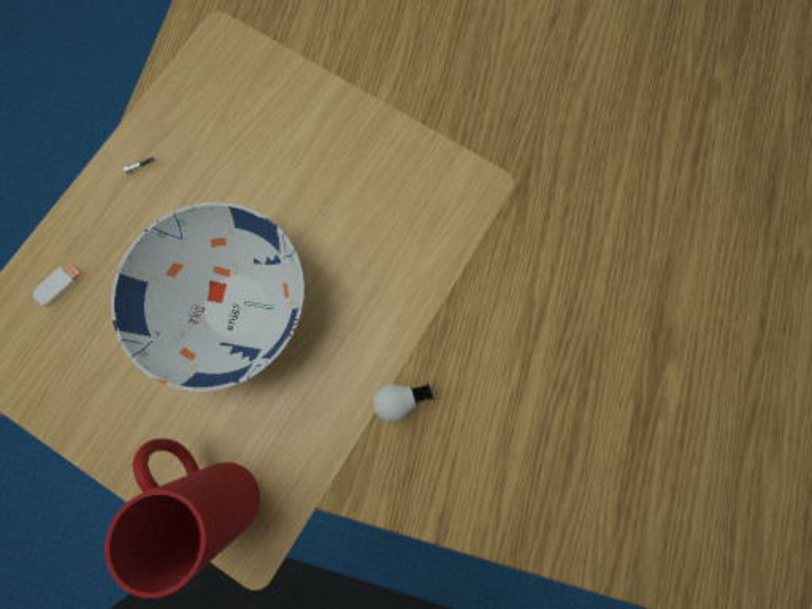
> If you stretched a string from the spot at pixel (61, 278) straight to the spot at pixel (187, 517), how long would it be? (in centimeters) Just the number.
25.8
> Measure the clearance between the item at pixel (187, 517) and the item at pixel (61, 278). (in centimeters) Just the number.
19.1
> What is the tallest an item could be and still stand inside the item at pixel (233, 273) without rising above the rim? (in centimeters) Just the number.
6.2
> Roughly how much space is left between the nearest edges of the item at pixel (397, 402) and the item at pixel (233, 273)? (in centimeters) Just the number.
9.1
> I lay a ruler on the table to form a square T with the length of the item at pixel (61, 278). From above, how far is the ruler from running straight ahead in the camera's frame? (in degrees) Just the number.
46
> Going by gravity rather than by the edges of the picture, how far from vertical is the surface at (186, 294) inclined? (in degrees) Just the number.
44
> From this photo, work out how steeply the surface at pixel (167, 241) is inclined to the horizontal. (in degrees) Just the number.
58
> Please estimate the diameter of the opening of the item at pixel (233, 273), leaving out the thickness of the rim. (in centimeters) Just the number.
15.5
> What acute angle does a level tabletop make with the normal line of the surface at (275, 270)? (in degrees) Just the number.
41
